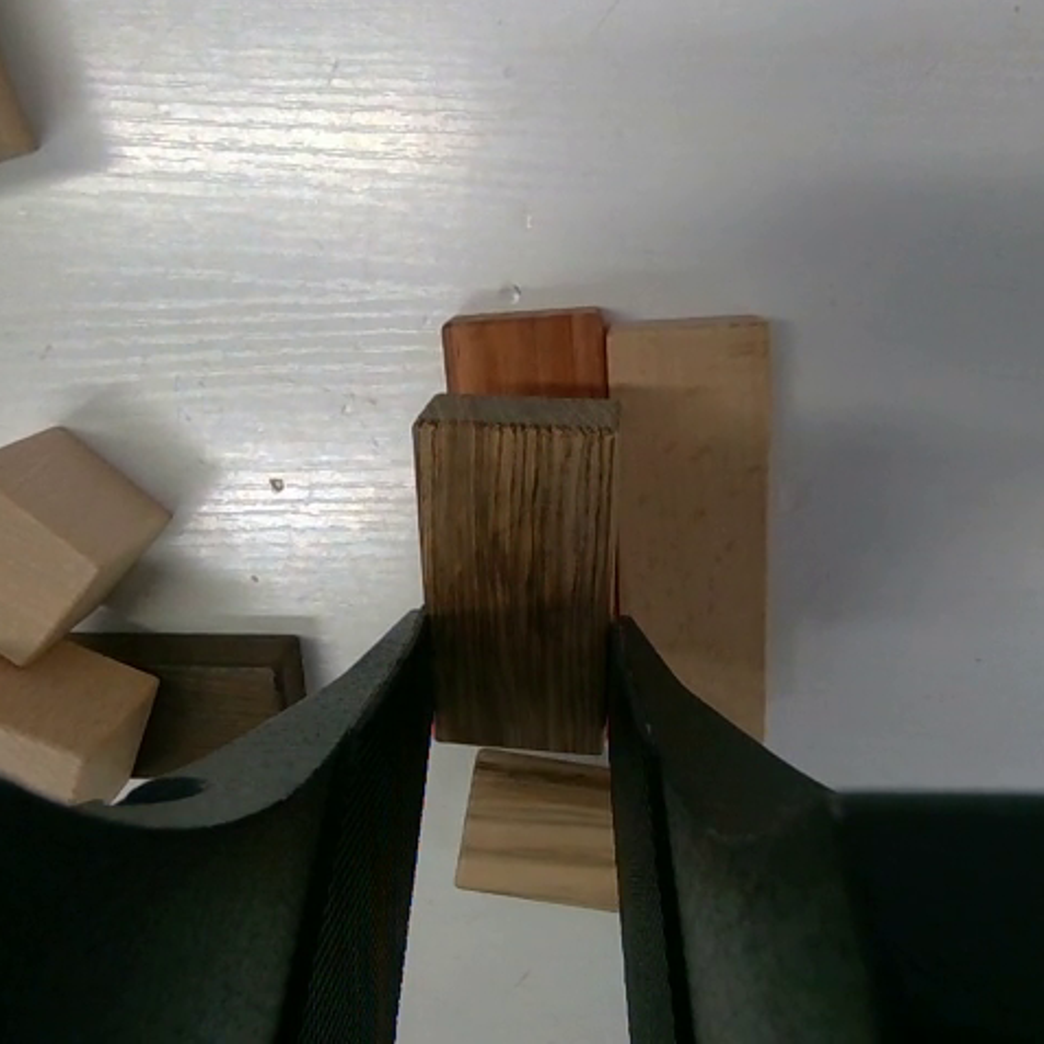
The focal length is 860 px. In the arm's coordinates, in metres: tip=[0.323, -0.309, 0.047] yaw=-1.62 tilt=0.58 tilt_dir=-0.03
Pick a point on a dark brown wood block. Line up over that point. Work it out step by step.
Dark brown wood block: pixel (517, 473)
Where the gripper would land: (520, 626)
Offset right in the picture ~ 0.000 m
Offset up in the picture ~ 0.031 m
Picture right, in the arm's axes = (cos(yaw), sin(yaw)) = (cos(-1.62), sin(-1.62)) = (-0.049, -0.999)
Picture up, in the arm's axes = (-sin(yaw), cos(yaw)) = (0.999, -0.049)
Move = offset right * picture right + offset up * picture up = 0.000 * (-0.049, -0.999) + 0.031 * (0.999, -0.049) = (0.031, -0.002) m
New position = tip + move = (0.323, -0.309) + (0.031, -0.002) = (0.354, -0.311) m
Distance to move = sqrt(0.031**2 + (-0.002)**2) = 0.031 m
Lined up before moving (within 0.02 m)? 0.031 >= 0.02, so no
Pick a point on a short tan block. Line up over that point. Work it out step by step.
Short tan block: pixel (36, 528)
Where the gripper would land: (520, 626)
Offset right in the picture ~ -0.089 m
Offset up in the picture ~ 0.014 m
Picture right, in the arm's axes = (cos(yaw), sin(yaw)) = (cos(-1.62), sin(-1.62)) = (-0.049, -0.999)
Picture up, in the arm's axes = (-sin(yaw), cos(yaw)) = (0.999, -0.049)
Move = offset right * picture right + offset up * picture up = -0.089 * (-0.049, -0.999) + 0.014 * (0.999, -0.049) = (0.018, 0.088) m
New position = tip + move = (0.323, -0.309) + (0.018, 0.088) = (0.341, -0.221) m
Distance to move = sqrt(0.018**2 + 0.088**2) = 0.090 m
Lined up before moving (within 0.02 m)? 0.090 >= 0.02, so no
